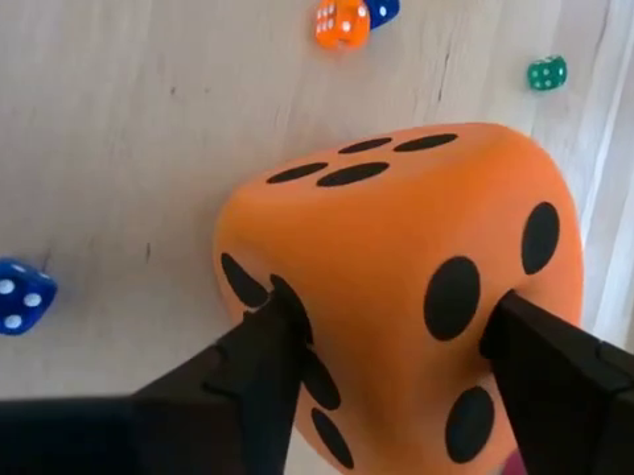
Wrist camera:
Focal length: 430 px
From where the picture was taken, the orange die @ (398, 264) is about 0.074 m away.
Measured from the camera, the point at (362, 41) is 0.128 m away.
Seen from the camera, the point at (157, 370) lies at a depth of 0.117 m.
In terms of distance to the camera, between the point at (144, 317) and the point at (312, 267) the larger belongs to the point at (144, 317).
